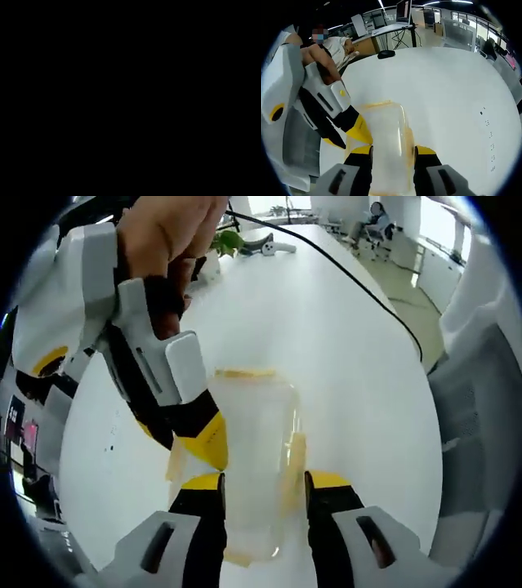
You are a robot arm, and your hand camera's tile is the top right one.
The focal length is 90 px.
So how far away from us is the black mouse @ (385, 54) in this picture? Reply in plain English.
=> The camera is 0.410 meters from the black mouse @ (385, 54).
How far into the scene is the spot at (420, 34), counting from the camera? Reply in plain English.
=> It's about 1.798 meters away.
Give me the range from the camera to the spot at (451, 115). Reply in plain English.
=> About 0.190 meters.
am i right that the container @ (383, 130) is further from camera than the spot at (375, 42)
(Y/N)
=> N
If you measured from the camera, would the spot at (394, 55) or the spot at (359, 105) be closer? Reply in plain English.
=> Looks like the spot at (359, 105).
